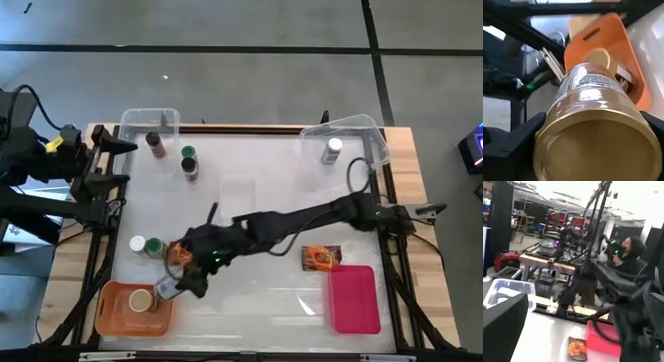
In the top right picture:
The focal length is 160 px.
Query: the surface at 532,56 further than 4000 millimetres from cam
(A) No (B) Yes
Result: (A) No
Query: Estimate, in the real 3D scene, the distance from the surface at 636,162 to the tan-lidded jar located at 589,118.
(A) 33 millimetres (B) 120 millimetres (C) 229 millimetres (D) 63 millimetres
Result: (A) 33 millimetres
Query: How far into the scene is the tan-lidded jar located at 589,118, counting from the camera?
(A) 282 millimetres (B) 139 millimetres (C) 69 millimetres
Result: (C) 69 millimetres
Query: The surface at 610,82 and the surface at 501,73: which of them is farther from the lens?
(A) the surface at 610,82 (B) the surface at 501,73
Result: (B) the surface at 501,73
